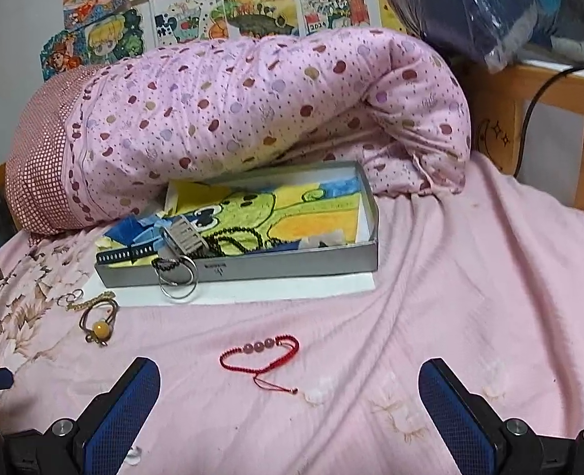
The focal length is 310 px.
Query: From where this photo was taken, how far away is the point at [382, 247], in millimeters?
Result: 328mm.
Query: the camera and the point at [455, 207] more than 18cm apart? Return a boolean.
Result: true
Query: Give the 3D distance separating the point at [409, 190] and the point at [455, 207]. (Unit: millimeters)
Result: About 77mm apart.
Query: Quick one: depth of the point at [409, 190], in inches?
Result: The camera is 16in from the point at [409, 190].
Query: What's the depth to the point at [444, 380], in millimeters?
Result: Looks like 84mm.
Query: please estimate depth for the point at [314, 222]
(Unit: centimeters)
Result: About 40cm.
